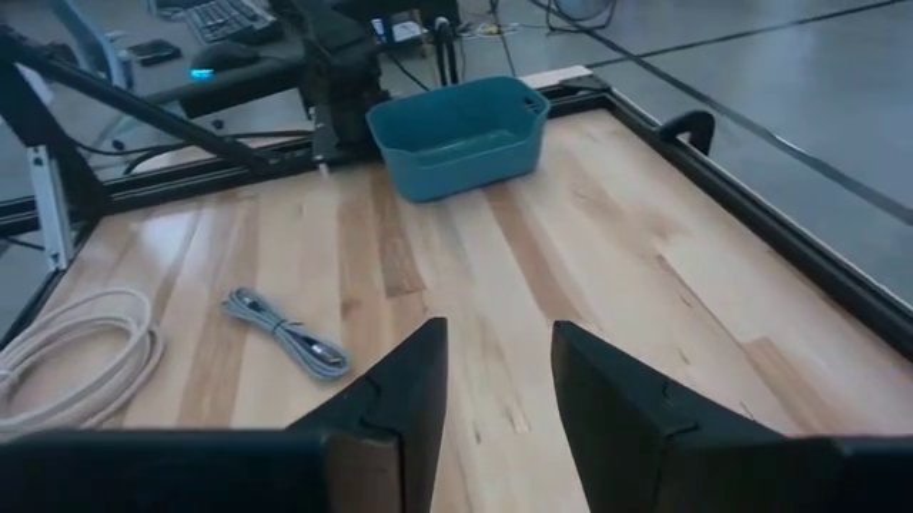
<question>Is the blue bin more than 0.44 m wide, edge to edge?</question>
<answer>No.</answer>
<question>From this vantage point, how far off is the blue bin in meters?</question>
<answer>It's 0.637 m away.</answer>
